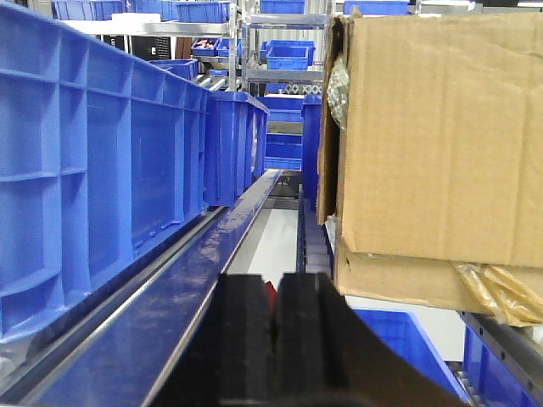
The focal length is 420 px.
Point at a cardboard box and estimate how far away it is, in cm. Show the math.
Pixel: (441, 136)
Endpoints: (430, 18), (430, 305)
Apparent span = 305 − 18 = 287 px
Physical span ≈ 18.7 cm
Depth = focal length × physical span / apparent span = 420 × 18.7 / 287 = 27.4 cm
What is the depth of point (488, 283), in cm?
27.5
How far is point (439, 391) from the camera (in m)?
0.068
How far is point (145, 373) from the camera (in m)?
0.237
